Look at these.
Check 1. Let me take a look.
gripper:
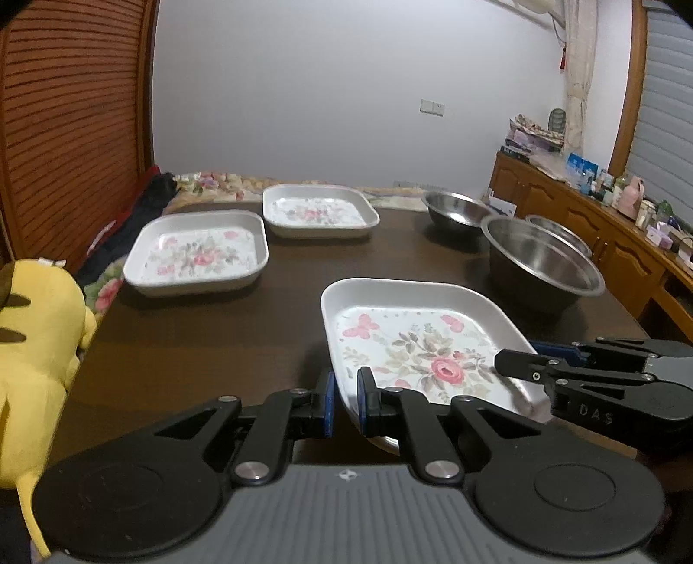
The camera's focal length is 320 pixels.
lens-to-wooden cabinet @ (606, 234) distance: 117.1 cm
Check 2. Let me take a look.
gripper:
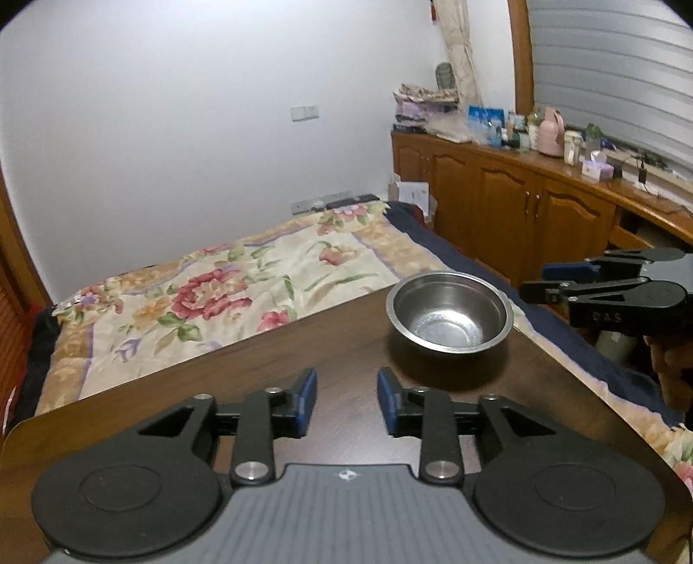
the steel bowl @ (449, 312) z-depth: 36.2 cm
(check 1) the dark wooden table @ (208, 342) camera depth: 23.1 cm
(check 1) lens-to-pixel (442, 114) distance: 187.3 cm
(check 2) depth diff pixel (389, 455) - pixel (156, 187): -131.0 cm
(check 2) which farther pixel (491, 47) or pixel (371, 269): pixel (491, 47)
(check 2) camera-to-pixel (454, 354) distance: 26.5 cm
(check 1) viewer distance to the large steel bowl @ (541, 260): 38.9 cm
